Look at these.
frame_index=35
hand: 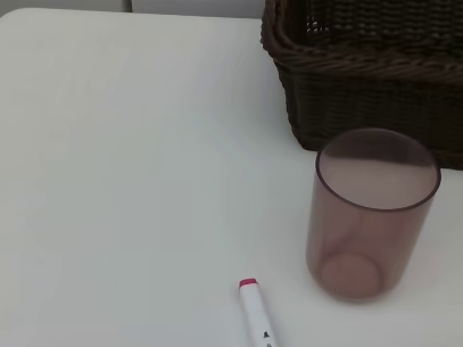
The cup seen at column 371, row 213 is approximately 5.9cm in width.
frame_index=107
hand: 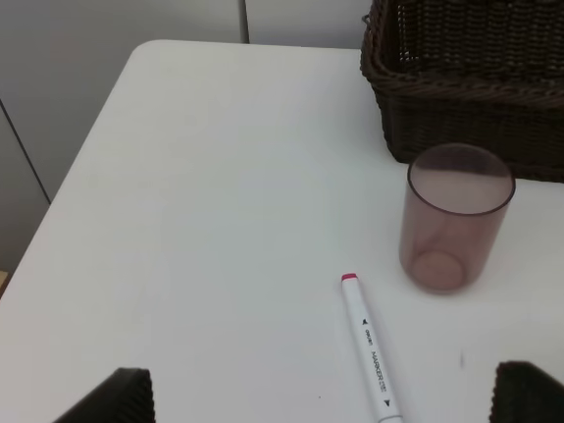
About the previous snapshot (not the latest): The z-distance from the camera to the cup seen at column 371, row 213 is 34.2cm.
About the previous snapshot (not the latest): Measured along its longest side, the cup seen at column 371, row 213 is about 10.0cm.
